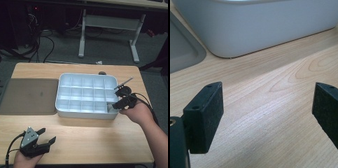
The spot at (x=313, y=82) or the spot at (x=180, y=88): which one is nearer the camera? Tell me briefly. Pretty sure it's the spot at (x=180, y=88).
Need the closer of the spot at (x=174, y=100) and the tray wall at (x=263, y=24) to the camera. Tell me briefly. The spot at (x=174, y=100).
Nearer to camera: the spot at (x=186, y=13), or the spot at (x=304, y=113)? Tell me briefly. It's the spot at (x=304, y=113).
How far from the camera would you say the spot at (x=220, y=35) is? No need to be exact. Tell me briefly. The camera is 0.18 metres from the spot at (x=220, y=35).
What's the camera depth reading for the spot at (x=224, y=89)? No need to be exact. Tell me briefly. About 0.17 metres.
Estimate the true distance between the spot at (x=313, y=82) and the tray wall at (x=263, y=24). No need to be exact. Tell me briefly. My estimate is 0.10 metres.
